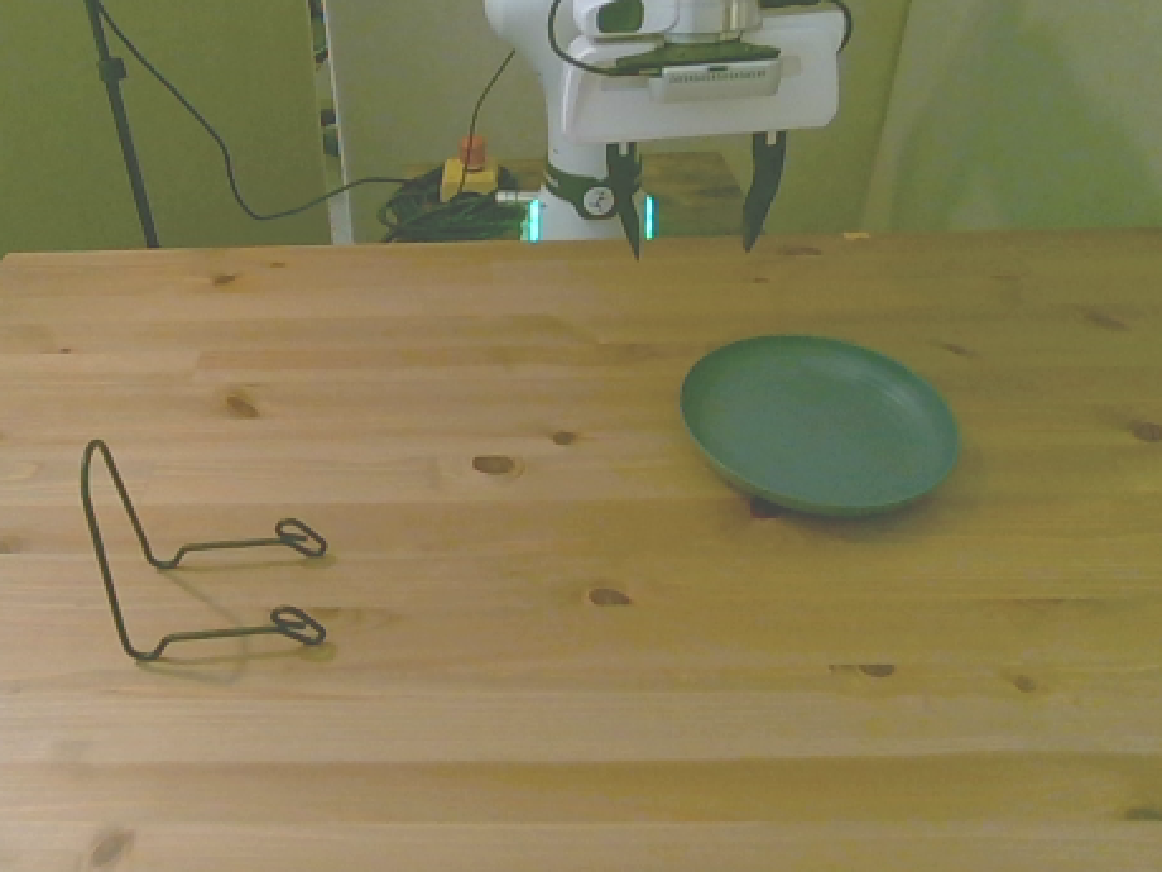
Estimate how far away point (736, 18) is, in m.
0.656
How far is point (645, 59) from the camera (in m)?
0.687
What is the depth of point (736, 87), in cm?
69.8
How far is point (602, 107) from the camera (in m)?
0.708
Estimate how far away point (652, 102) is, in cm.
70.5
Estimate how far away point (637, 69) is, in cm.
69.7
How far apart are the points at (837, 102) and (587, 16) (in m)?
0.192
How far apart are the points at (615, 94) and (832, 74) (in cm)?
15.1
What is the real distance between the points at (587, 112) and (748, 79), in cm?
11.5
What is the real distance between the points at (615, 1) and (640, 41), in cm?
3.3
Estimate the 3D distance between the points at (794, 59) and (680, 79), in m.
0.079
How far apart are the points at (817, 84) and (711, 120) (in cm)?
7.6
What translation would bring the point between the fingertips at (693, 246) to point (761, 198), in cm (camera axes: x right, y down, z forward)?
4.3, -3.4, -3.2
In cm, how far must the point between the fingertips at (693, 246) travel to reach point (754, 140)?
9.5
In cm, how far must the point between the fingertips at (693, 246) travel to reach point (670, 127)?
10.7
